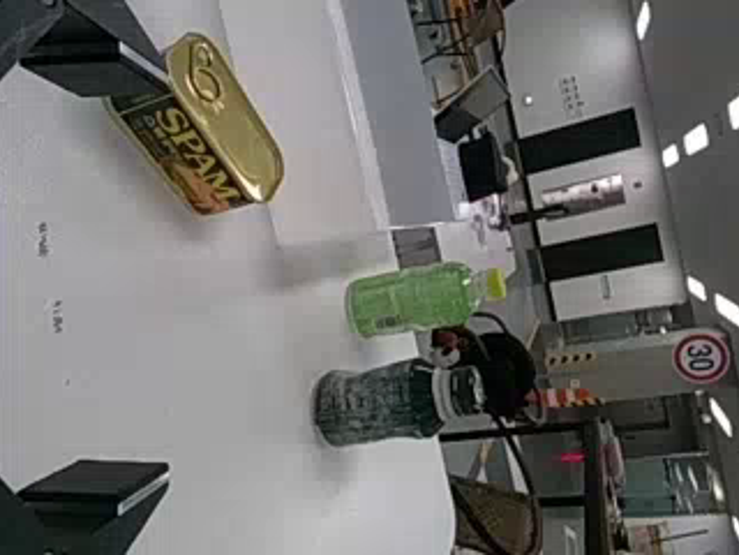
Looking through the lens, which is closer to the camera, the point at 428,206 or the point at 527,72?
the point at 428,206

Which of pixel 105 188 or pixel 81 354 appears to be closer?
pixel 81 354

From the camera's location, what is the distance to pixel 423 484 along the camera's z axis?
592mm

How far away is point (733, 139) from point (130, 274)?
6.102 m

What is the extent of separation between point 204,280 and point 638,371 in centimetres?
756.9

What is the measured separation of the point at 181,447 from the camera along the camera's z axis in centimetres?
29.0

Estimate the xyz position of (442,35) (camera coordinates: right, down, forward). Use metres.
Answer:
(0.748, -2.464, 5.038)

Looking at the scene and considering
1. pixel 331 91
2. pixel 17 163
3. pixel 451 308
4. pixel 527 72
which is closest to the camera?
pixel 17 163

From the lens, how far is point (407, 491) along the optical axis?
0.548 metres

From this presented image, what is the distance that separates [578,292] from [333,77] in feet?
29.849

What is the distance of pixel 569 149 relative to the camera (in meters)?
8.395

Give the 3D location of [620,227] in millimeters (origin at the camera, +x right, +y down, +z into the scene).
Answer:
(4285, -850, 8215)

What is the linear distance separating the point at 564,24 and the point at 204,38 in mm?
9388

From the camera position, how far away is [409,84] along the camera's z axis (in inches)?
24.39

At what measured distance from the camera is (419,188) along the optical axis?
60.8 cm

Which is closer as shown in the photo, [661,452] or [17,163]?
[17,163]

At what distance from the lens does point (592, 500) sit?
1.359 m

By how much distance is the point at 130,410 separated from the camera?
10.47 inches

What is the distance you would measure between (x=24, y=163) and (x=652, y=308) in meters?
9.257

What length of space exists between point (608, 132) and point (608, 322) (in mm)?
3259

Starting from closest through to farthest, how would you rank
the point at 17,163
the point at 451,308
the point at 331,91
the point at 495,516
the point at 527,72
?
the point at 17,163 → the point at 331,91 → the point at 451,308 → the point at 495,516 → the point at 527,72

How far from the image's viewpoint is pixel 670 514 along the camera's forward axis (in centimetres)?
863.5

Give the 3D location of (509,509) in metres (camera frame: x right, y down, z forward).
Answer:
(0.423, 0.701, 1.479)
